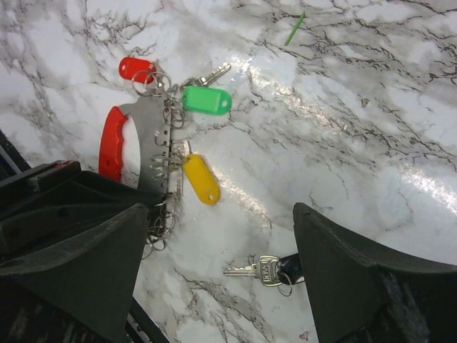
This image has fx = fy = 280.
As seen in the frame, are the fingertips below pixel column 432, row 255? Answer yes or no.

No

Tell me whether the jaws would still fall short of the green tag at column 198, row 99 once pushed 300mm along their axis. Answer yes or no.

No

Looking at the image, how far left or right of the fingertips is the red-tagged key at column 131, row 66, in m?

Left by 0.093m

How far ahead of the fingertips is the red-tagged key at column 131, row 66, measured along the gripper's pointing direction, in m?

0.183m

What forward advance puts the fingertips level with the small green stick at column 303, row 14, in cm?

15.2cm

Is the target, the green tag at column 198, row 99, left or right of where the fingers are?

Left

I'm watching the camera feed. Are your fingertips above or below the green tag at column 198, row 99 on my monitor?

Below

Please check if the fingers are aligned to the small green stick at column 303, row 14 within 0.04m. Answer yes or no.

No

